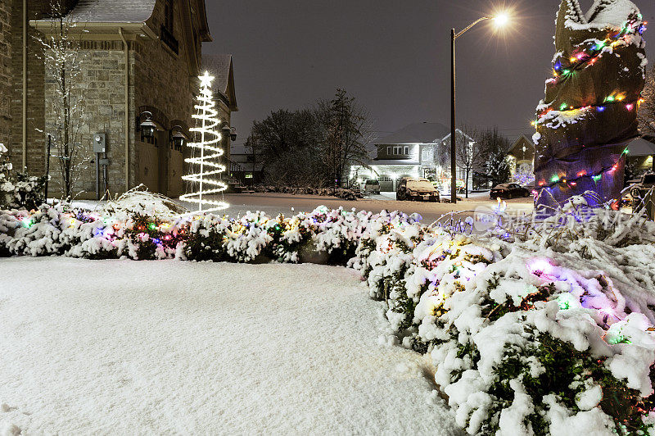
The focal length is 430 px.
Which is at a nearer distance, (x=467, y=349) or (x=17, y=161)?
(x=467, y=349)

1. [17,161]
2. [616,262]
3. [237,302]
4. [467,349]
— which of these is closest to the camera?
[467,349]

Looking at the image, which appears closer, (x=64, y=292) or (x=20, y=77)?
(x=64, y=292)

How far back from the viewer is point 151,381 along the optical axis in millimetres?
2529

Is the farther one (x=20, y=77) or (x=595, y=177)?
(x=20, y=77)

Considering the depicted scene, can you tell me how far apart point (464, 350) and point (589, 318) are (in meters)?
0.62

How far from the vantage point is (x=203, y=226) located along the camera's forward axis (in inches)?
256

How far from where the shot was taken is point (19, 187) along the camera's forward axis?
7852 mm

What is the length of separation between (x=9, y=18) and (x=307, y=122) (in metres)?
39.2

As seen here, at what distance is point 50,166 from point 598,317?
17.4 metres

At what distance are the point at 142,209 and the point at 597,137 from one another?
808 cm

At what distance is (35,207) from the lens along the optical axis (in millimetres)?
8078

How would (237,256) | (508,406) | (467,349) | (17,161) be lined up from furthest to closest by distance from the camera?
1. (17,161)
2. (237,256)
3. (467,349)
4. (508,406)

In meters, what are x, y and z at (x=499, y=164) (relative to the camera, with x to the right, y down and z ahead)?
(23.23, -7.26, 57.88)

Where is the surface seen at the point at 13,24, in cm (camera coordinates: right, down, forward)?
(-1131, -695, 1540)

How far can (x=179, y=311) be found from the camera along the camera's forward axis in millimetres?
3867

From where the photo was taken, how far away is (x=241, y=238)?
20.4 feet

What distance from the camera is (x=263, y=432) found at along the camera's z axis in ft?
6.77

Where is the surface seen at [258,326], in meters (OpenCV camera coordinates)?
(-0.56, 0.88, 3.49)

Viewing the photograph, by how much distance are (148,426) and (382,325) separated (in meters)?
1.98

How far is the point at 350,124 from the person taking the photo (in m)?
40.2

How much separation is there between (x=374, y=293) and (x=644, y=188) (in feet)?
15.0

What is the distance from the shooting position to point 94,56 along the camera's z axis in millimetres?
15469
